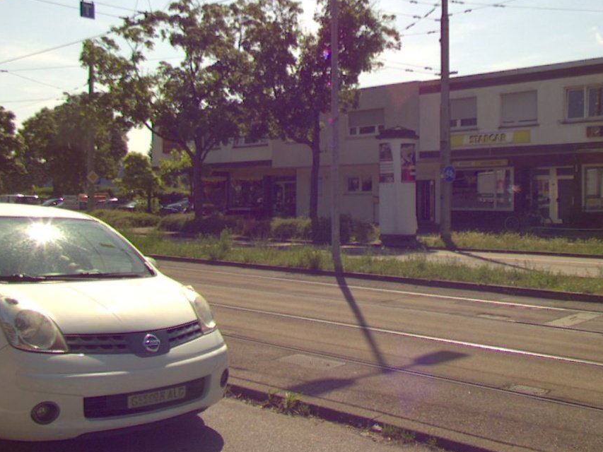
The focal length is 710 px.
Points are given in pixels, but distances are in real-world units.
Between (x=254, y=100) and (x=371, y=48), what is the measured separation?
5785 mm

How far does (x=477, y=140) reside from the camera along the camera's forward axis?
31.1m

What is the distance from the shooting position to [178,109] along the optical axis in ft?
120

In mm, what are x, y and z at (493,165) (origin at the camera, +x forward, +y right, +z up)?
(32733, 9064, 2779)

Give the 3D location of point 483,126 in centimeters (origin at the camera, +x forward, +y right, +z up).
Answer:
(3094, 809, 429)

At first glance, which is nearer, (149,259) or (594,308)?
(149,259)

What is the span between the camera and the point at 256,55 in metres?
30.4

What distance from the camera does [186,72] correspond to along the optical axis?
120ft

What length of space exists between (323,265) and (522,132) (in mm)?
18181

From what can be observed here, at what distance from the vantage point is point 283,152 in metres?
39.5

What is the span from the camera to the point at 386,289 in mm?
12415

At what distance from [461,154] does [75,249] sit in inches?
1074

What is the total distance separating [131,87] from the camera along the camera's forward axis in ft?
104

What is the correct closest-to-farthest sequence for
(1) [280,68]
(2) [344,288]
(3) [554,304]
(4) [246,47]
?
(3) [554,304], (2) [344,288], (1) [280,68], (4) [246,47]

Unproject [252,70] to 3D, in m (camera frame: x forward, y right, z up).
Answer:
(29.75, -2.04, 6.42)

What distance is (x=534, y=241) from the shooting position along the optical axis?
22.9 metres

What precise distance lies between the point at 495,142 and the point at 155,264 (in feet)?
88.9

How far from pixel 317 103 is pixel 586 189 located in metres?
12.2

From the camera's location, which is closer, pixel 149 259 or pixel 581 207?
pixel 149 259

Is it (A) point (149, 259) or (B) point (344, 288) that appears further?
(B) point (344, 288)

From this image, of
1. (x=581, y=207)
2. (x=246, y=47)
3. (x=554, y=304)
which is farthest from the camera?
(x=246, y=47)

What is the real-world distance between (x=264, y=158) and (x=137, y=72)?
32.4ft

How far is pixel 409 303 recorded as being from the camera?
1062 cm
